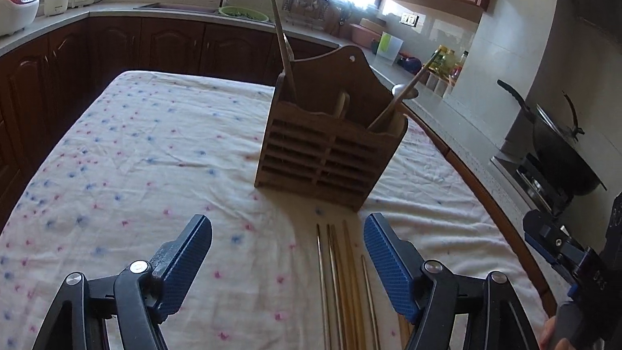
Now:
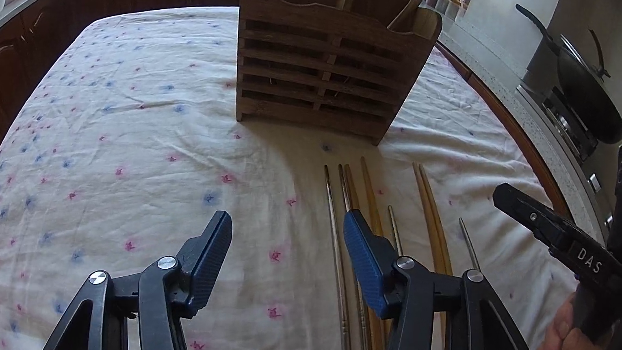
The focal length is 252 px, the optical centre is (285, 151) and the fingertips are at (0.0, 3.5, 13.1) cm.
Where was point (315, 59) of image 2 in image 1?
[316, 150]
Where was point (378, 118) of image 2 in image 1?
[358, 192]
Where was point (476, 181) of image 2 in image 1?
[438, 240]
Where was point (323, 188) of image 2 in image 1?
[315, 240]
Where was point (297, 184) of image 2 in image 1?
[297, 235]
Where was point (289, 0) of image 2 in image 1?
[303, 107]
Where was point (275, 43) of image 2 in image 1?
[290, 137]
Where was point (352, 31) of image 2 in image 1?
[343, 133]
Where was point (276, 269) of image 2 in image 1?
[281, 288]
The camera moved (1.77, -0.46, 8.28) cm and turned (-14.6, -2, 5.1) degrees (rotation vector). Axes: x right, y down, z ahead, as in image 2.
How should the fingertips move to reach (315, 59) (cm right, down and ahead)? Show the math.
In image 1: (316, 150)
Lens distortion: too large to triangulate
Depth ~ 17.6 cm
Right of the camera ~ 2.3 cm
Down from the camera ~ -6.7 cm
From the fingertips = (right, down, depth) - fingertips = (2.3, -6.7, 17.6) - (0.0, 3.5, 13.1) = (2.3, -10.2, 4.5) cm
Would closing now pinch that exact spot? no
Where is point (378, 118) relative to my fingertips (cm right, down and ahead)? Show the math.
In image 1: (358, 192)
Lens distortion: too large to triangulate
Depth ~ 21.5 cm
Right of the camera ~ 8.5 cm
Down from the camera ~ -3.0 cm
From the fingertips = (right, down, depth) - fingertips = (8.5, -3.0, 21.5) - (0.0, 3.5, 13.1) = (8.5, -6.5, 8.4) cm
Would closing now pinch that exact spot? no
